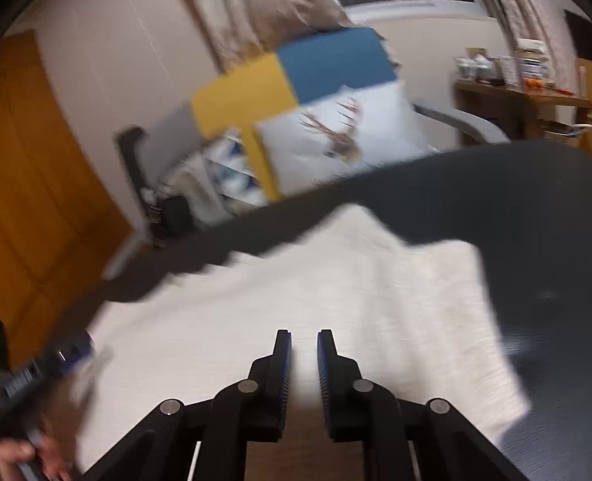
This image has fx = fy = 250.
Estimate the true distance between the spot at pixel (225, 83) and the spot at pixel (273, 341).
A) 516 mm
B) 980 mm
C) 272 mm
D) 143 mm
B
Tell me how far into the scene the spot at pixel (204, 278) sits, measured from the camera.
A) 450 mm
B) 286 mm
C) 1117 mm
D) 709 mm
B
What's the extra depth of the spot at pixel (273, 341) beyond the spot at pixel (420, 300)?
26 mm.
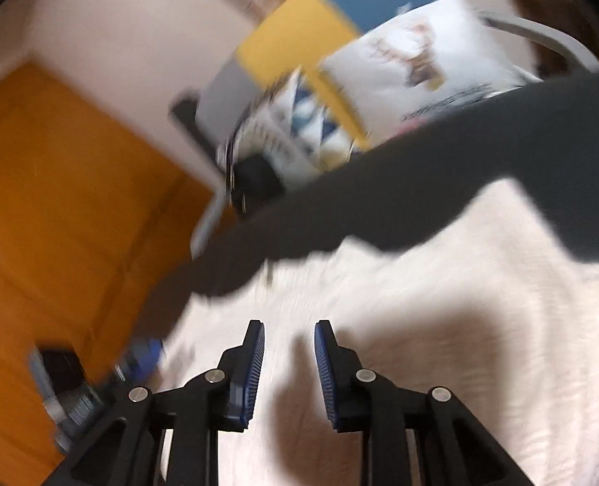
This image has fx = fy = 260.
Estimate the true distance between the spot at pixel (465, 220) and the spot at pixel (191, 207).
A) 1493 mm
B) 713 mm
A
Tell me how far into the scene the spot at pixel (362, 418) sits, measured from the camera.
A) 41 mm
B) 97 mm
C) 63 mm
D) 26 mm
C
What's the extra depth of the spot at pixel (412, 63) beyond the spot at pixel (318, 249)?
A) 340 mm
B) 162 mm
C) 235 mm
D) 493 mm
B
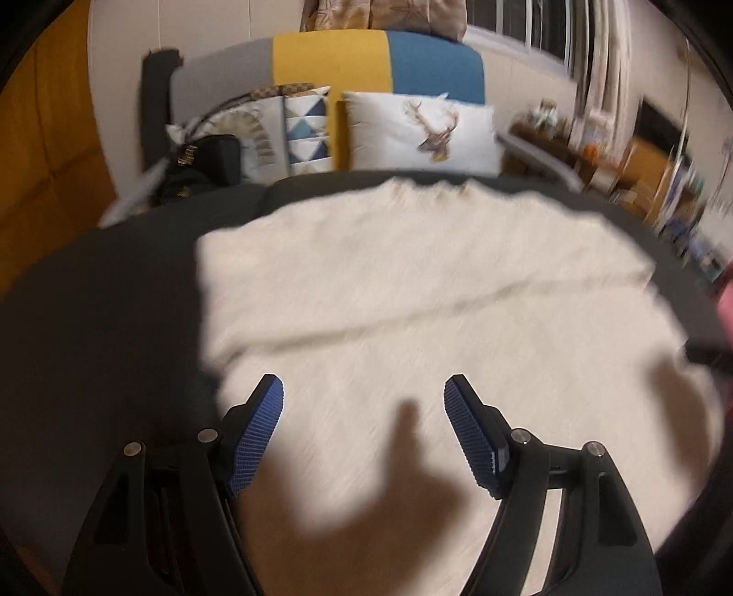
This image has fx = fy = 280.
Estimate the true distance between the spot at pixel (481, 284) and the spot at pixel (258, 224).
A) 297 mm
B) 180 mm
B
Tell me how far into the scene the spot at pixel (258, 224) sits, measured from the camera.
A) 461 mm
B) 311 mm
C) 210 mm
C
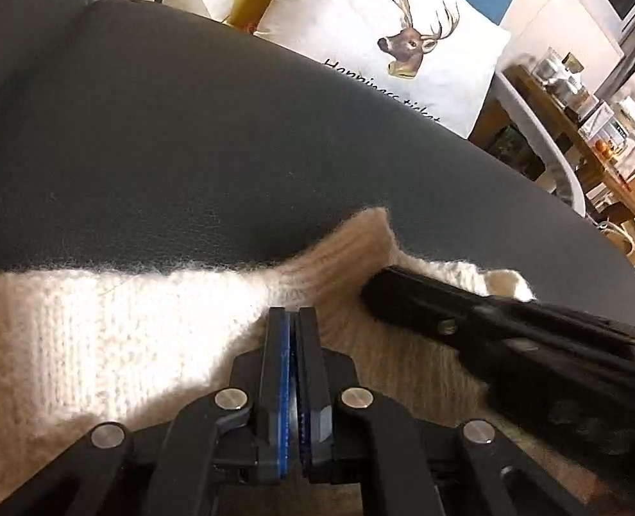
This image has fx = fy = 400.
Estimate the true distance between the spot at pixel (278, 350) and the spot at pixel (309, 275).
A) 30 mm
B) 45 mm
B
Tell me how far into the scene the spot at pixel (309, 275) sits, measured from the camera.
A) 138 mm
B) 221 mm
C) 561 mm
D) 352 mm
A
